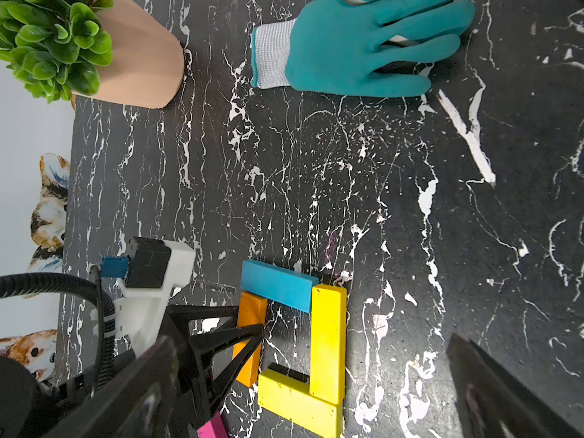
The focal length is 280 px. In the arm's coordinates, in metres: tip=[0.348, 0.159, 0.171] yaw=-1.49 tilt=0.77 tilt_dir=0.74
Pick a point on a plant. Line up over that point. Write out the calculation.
Plant: at (45, 32)
Spot straight below the gripper: (415, 279)
Gap right in the image ≈ -0.293 m
Gap up in the image ≈ 0.209 m
Image right, in the arm's axes = (cos(yaw), sin(yaw)) = (cos(-1.49), sin(-1.49)) = (0.081, -0.997)
Image up, in the arm's axes = (-sin(yaw), cos(yaw)) = (0.997, 0.081)
Move = gap right × image right + gap up × image up = -0.293 × (0.081, -0.997) + 0.209 × (0.997, 0.081) = (0.185, 0.309) m
New position = tip + move = (0.348, 0.159) + (0.185, 0.309) = (0.533, 0.468) m
Distance to move = √(0.185² + 0.309²) = 0.360 m
Lined up already (within 0.02 m)? 0.360 ≥ 0.02, so no
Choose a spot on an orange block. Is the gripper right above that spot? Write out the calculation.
Orange block: at (253, 305)
Spot straight below the gripper: (415, 279)
Gap right in the image ≈ -0.165 m
Gap up in the image ≈ -0.038 m
Image right, in the arm's axes = (cos(yaw), sin(yaw)) = (cos(-1.49), sin(-1.49)) = (0.081, -0.997)
Image up, in the arm's axes = (-sin(yaw), cos(yaw)) = (0.997, 0.081)
Move = gap right × image right + gap up × image up = -0.165 × (0.081, -0.997) + (-0.038) × (0.997, 0.081) = (-0.051, 0.161) m
New position = tip + move = (0.348, 0.159) + (-0.051, 0.161) = (0.297, 0.320) m
Distance to move = √((-0.051)² + 0.161²) = 0.169 m
Lined up (within 0.02 m)? 0.169 ≥ 0.02, so no
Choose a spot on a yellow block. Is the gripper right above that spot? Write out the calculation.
Yellow block: at (327, 310)
Spot straight below the gripper: (415, 279)
Gap right in the image ≈ -0.075 m
Gap up in the image ≈ -0.030 m
Image right, in the arm's axes = (cos(yaw), sin(yaw)) = (cos(-1.49), sin(-1.49)) = (0.081, -0.997)
Image up, in the arm's axes = (-sin(yaw), cos(yaw)) = (0.997, 0.081)
Move = gap right × image right + gap up × image up = -0.075 × (0.081, -0.997) + (-0.030) × (0.997, 0.081) = (-0.036, 0.072) m
New position = tip + move = (0.348, 0.159) + (-0.036, 0.072) = (0.312, 0.231) m
Distance to move = √((-0.036)² + 0.072²) = 0.080 m
Lined up (within 0.02 m)? 0.080 ≥ 0.02, so no
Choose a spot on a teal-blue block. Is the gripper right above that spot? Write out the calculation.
Teal-blue block: at (275, 283)
Spot straight below the gripper: (415, 279)
Gap right in the image ≈ -0.137 m
Gap up in the image ≈ -0.014 m
Image right, in the arm's axes = (cos(yaw), sin(yaw)) = (cos(-1.49), sin(-1.49)) = (0.081, -0.997)
Image up, in the arm's axes = (-sin(yaw), cos(yaw)) = (0.997, 0.081)
Move = gap right × image right + gap up × image up = -0.137 × (0.081, -0.997) + (-0.014) × (0.997, 0.081) = (-0.025, 0.135) m
New position = tip + move = (0.348, 0.159) + (-0.025, 0.135) = (0.323, 0.294) m
Distance to move = √((-0.025)² + 0.135²) = 0.137 m
Lined up (within 0.02 m)? 0.137 ≥ 0.02, so no
